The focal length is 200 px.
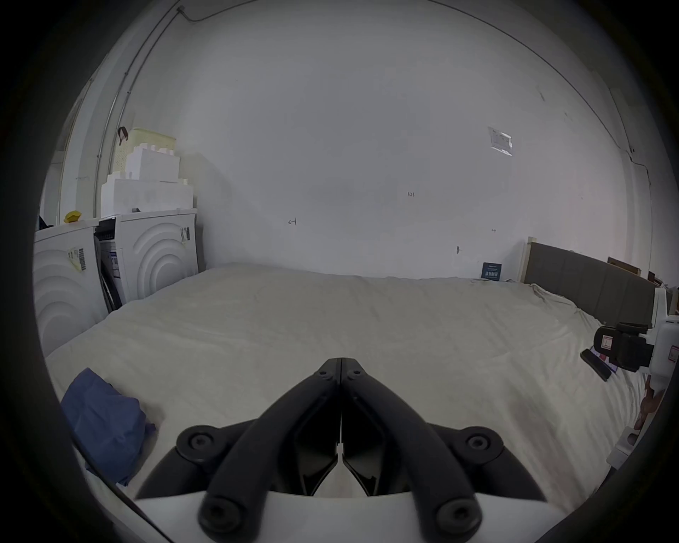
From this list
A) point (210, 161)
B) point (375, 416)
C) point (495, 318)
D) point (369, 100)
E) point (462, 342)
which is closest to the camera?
point (375, 416)

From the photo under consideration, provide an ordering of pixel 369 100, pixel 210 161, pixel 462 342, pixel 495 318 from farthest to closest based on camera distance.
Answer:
pixel 210 161
pixel 369 100
pixel 495 318
pixel 462 342

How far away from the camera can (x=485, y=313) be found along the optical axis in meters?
0.615

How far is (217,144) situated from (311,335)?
1.282 m

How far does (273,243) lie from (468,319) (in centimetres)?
102.4

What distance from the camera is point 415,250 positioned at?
3.581 feet

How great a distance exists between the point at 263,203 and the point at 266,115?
55.5cm

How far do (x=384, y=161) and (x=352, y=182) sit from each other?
0.705 ft

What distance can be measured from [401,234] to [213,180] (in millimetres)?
1190

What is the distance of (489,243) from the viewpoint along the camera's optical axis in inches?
41.82

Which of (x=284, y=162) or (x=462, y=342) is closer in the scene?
(x=462, y=342)

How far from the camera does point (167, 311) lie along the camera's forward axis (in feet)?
1.519

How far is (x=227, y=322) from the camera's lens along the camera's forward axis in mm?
483

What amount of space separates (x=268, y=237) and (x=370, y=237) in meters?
0.578

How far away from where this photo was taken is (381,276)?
113.4 cm

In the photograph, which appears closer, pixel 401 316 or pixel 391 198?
pixel 401 316

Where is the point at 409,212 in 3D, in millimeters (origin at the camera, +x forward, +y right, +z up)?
(1041, 385, 328)

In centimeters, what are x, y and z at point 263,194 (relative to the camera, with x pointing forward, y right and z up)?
(103.5, -43.3, 44.1)

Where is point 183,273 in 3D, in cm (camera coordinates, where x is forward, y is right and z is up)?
(89.7, -86.6, -0.7)

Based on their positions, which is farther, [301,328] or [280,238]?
[280,238]

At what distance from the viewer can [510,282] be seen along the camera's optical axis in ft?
3.219

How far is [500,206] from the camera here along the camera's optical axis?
0.994 m

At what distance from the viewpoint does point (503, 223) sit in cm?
102.0
